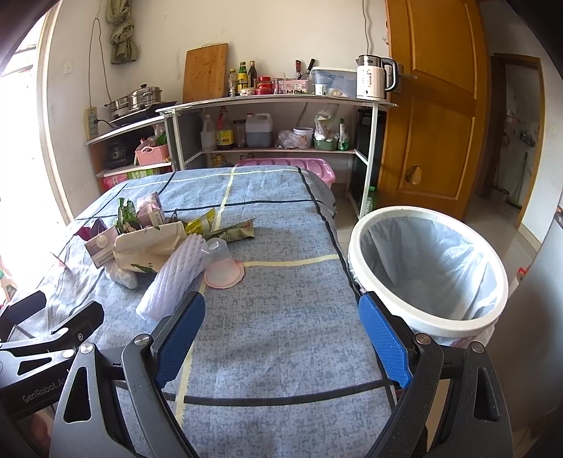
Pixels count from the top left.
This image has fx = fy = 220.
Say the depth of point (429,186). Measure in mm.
approx. 1112 millimeters
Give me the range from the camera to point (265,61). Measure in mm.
approx. 1038 millimeters
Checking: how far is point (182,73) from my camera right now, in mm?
approx. 1064 millimeters
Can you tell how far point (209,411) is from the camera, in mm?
approx. 112 millimeters
